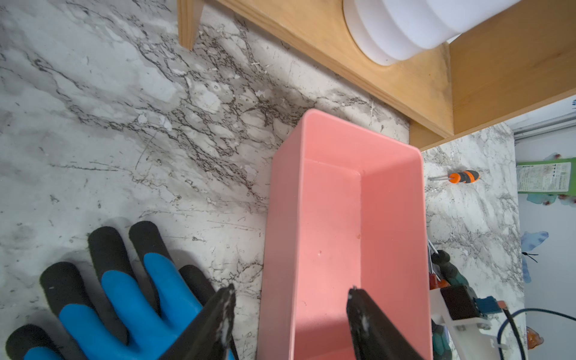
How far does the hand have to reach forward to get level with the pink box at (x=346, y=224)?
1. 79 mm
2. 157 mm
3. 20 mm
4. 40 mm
2
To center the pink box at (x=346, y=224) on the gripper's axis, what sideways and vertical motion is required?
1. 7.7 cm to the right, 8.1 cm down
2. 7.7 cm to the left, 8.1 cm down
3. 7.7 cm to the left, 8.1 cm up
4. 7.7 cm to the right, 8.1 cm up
1
